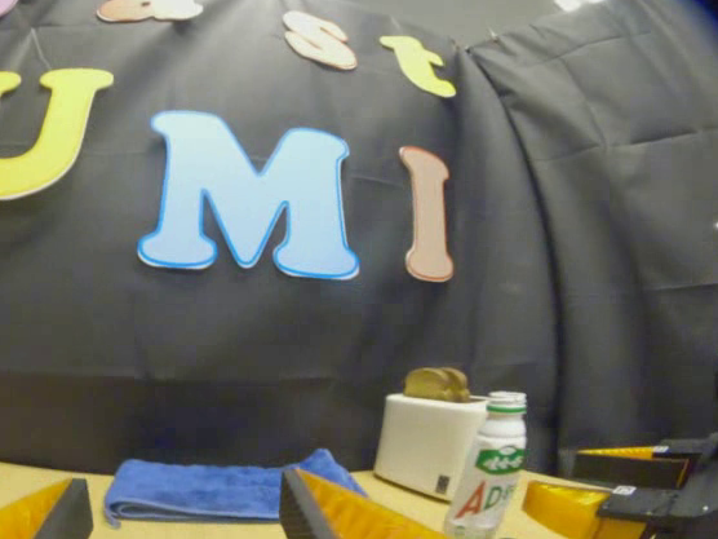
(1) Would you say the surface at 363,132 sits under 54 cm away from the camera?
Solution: No.
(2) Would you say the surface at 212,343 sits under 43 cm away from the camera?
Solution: No.
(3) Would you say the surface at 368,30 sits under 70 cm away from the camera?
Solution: No.
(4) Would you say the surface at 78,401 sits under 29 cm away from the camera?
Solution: No.
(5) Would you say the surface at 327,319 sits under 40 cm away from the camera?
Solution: No.
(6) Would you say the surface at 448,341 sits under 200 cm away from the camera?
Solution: Yes.
